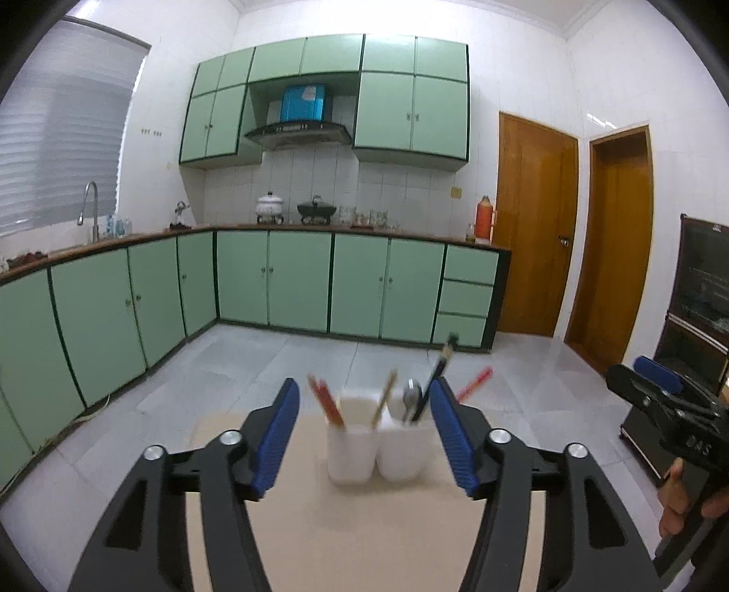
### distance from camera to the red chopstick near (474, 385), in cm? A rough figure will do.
The camera is 30 centimetres from the red chopstick near (474, 385).

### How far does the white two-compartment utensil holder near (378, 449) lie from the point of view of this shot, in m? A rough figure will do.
The camera is 0.34 metres from the white two-compartment utensil holder near (378, 449).

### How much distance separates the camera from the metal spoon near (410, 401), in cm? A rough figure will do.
Roughly 39 centimetres.

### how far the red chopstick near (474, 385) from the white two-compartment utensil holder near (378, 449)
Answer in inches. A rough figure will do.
Estimated: 6 inches.

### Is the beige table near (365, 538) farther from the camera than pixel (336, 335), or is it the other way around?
That would be pixel (336, 335).

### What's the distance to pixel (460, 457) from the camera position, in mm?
85 millimetres from the camera.

